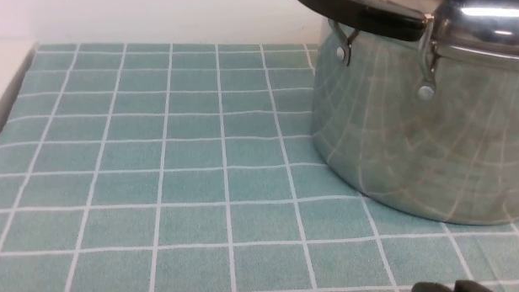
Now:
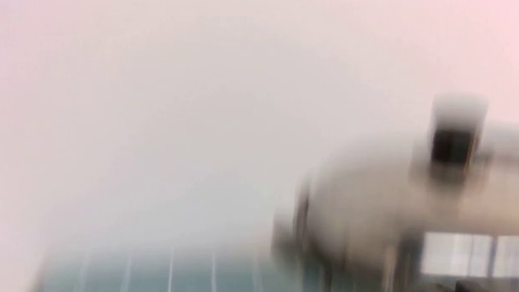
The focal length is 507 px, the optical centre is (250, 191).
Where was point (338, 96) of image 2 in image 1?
out of view
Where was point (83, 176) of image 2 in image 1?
out of view
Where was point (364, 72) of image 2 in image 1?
out of view
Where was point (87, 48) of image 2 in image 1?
out of view
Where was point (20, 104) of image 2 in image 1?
out of view
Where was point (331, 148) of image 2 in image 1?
out of view
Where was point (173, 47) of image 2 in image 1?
out of view
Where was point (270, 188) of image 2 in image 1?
out of view
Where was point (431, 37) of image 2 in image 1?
out of view
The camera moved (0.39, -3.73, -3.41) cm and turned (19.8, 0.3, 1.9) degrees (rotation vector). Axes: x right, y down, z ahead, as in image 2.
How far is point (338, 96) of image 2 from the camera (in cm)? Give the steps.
Match in image 1: out of view, so can't triangulate
Depth by eye: about 60.4 cm
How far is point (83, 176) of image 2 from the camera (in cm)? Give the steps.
Match in image 1: out of view, so can't triangulate
Depth by eye: about 61.7 cm
